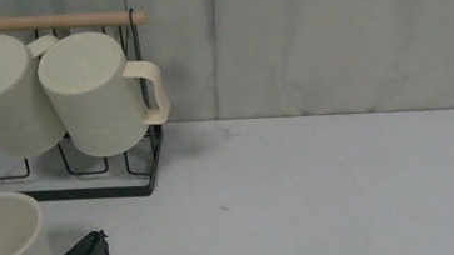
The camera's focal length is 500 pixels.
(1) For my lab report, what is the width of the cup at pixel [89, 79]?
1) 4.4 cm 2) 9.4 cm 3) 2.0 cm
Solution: 2)
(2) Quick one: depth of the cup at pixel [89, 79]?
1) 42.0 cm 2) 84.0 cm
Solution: 1)
